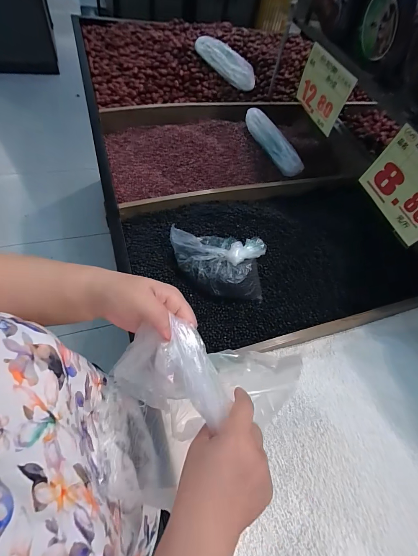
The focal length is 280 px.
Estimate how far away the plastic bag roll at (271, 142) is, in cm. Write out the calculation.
Edges: (247, 110), (298, 174)
Physical span ≈ 25.5 cm
Span in pixels = √((298 − 247)² + (174 − 110)²) = 82 px
Distance = focal length × physical span ÷ span in pixels = 280 × 25.5 ÷ 82 = 87.1 cm
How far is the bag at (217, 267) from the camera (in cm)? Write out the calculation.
Edges: (169, 236), (266, 252)
Physical span ≈ 21.8 cm
Span in pixels = √((266 − 169)² + (252 − 236)²) = 98 px
Distance = focal length × physical span ÷ span in pixels = 280 × 21.8 ÷ 98 = 62.3 cm
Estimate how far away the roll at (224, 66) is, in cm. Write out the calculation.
Edges: (199, 36), (254, 87)
Physical span ≈ 27.5 cm
Span in pixels = √((254 − 199)² + (87 − 36)²) = 75 px
Distance = focal length × physical span ÷ span in pixels = 280 × 27.5 ÷ 75 = 102.7 cm
